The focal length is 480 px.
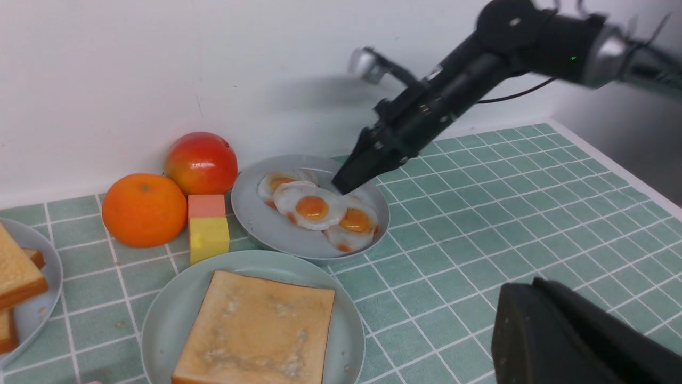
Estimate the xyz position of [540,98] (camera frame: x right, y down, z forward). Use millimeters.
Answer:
(375, -190, 925)

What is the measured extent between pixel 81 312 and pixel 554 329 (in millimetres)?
435

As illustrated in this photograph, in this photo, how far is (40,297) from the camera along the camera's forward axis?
0.427 metres

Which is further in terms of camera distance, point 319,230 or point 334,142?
point 334,142

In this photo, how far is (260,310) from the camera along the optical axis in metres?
0.435

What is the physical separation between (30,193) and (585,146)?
0.903 m

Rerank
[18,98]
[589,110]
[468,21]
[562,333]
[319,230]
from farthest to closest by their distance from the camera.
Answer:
[589,110], [468,21], [319,230], [18,98], [562,333]

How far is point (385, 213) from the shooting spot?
618mm

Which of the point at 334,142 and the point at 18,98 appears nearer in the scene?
the point at 18,98

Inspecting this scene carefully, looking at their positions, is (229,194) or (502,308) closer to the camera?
(502,308)

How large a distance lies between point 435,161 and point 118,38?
0.482 m

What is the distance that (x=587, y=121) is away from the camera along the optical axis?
1072 mm

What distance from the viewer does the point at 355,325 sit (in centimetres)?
46.7

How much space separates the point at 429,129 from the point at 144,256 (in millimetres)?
314

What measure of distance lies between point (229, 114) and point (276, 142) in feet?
0.276

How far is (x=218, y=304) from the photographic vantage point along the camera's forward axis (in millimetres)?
430

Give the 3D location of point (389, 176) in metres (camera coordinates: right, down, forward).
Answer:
(0.067, -0.032, 0.704)

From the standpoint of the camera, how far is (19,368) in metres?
0.378

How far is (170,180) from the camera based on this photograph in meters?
0.505

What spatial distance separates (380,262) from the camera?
557 mm

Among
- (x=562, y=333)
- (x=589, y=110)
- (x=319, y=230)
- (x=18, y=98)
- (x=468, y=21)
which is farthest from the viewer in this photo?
(x=589, y=110)

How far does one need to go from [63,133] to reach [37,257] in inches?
5.63

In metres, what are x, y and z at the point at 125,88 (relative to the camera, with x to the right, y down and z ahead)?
(-0.225, -0.112, 0.498)
